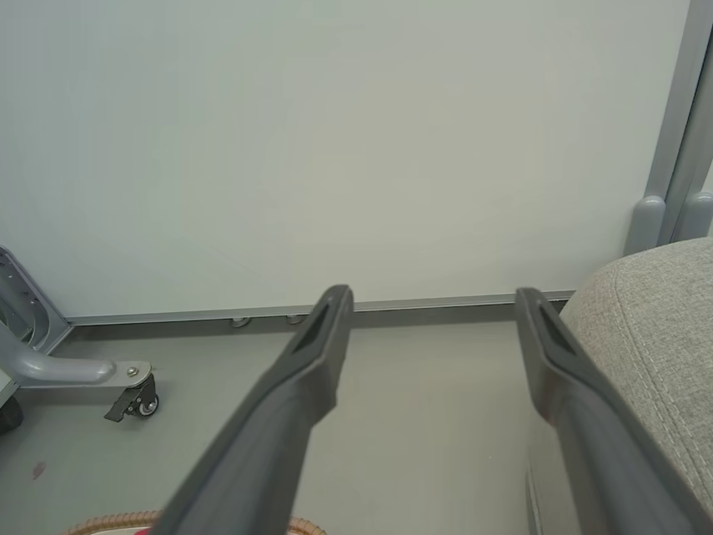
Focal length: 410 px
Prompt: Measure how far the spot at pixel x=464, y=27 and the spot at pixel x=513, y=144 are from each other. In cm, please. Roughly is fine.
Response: 14 cm

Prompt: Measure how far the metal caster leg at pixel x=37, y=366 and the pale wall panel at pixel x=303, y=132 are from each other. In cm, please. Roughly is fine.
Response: 53 cm

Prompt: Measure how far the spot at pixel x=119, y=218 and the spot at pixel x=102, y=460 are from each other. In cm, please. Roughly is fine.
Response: 35 cm

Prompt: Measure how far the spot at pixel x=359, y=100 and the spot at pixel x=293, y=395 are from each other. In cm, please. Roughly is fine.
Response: 45 cm

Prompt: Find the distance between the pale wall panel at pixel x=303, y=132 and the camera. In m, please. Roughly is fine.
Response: 0.50 m

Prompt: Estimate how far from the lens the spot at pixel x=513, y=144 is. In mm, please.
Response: 471 mm

